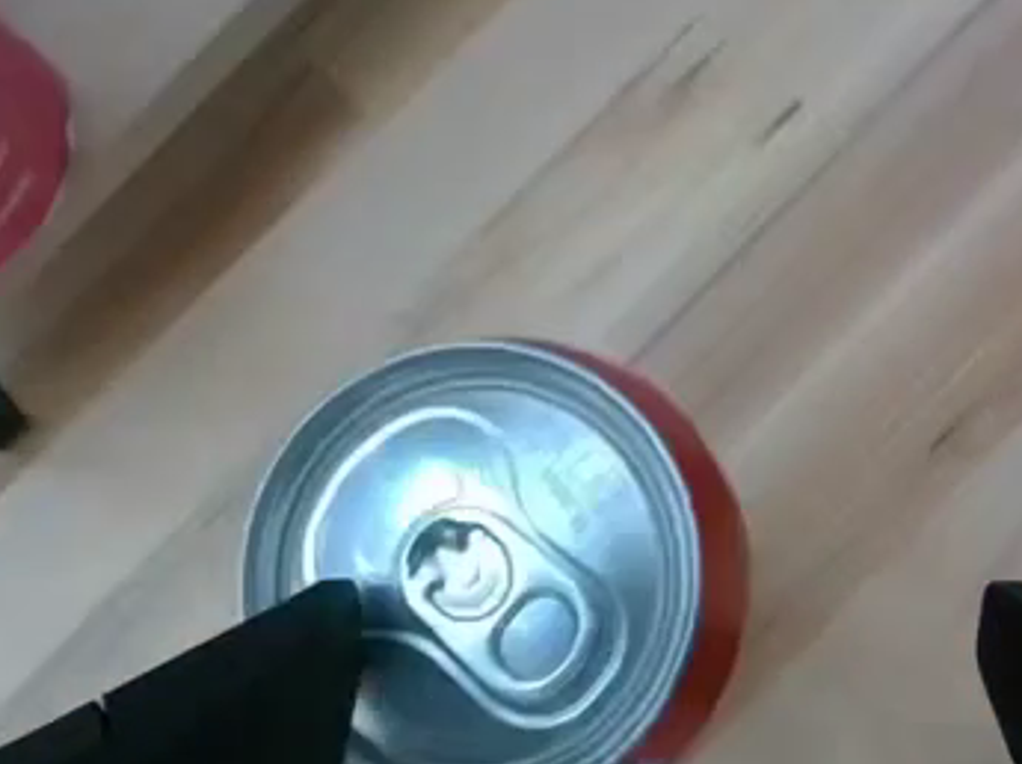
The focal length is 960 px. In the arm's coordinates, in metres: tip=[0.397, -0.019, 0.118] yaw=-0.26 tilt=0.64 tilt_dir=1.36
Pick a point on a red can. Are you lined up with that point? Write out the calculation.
Red can: at (472, 552)
Spot straight below the gripper: (673, 628)
Gap right in the picture ≈ -0.022 m
Gap up in the picture ≈ 0.008 m
Picture right, in the arm's axes = (cos(yaw), sin(yaw)) = (cos(-0.26), sin(-0.26)) = (0.966, -0.257)
Picture up, in the arm's axes = (-sin(yaw), cos(yaw)) = (0.257, 0.966)
Move = gap right × picture right + gap up × picture up = -0.022 × (0.966, -0.257) + 0.008 × (0.257, 0.966) = (-0.019, 0.013) m
Target = tip + move = (0.397, -0.019) + (-0.019, 0.013) = (0.378, -0.006) m
Length of the move = √((-0.019)² + 0.013²) = 0.023 m
Lined up (within 0.02 m)? 0.023 ≥ 0.02, so no
